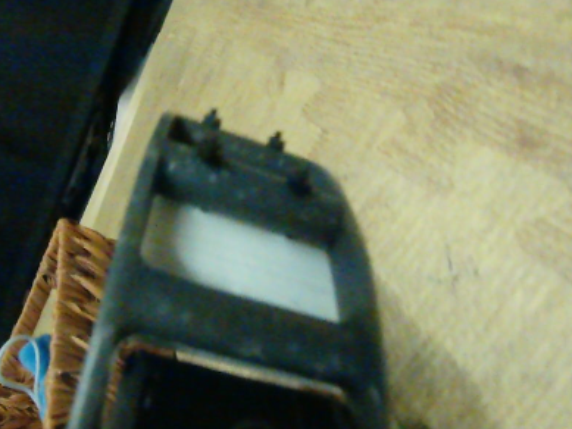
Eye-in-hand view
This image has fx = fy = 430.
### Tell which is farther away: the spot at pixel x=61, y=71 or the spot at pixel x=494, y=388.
spot at pixel x=61, y=71

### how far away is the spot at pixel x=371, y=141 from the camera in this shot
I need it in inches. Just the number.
8.0

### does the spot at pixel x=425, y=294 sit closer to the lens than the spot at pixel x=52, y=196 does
yes

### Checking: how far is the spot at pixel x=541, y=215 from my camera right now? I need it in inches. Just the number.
5.7

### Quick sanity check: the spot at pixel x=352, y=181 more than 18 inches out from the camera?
no

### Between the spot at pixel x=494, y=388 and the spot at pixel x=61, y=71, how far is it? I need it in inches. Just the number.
22.5

